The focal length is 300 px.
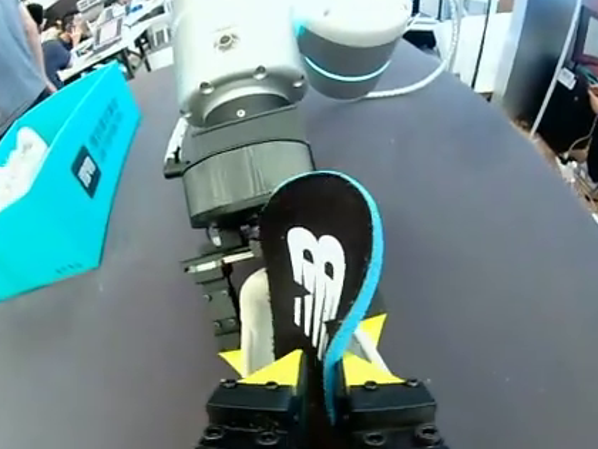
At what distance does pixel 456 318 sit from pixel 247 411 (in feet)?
0.73

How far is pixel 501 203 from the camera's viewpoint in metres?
0.30

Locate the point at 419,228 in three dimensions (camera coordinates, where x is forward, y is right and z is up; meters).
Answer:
(0.294, 0.124, -0.004)

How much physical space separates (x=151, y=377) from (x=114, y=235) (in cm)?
19.6

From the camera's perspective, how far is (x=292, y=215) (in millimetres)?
130

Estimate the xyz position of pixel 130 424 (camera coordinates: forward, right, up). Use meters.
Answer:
(0.200, -0.161, -0.179)

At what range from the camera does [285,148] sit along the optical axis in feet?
0.45

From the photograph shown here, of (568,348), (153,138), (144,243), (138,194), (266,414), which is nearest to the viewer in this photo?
(266,414)

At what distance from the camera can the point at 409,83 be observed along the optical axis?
1.593 feet

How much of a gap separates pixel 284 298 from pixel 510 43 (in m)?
1.98

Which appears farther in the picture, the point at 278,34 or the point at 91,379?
the point at 91,379

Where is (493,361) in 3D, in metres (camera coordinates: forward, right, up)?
(0.200, 0.165, -0.117)

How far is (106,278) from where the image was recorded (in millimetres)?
301

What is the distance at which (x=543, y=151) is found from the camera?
1.40 meters

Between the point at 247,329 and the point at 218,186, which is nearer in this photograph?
the point at 218,186

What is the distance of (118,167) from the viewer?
0.41 m

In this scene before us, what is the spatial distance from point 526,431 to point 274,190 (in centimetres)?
27.5

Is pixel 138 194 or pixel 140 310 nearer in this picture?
pixel 140 310

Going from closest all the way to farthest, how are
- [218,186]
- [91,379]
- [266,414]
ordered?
[266,414], [218,186], [91,379]

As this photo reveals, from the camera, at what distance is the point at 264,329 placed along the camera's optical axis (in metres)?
0.16

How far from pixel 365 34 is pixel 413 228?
0.19 meters

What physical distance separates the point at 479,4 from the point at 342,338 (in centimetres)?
272.9

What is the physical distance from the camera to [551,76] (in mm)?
1213
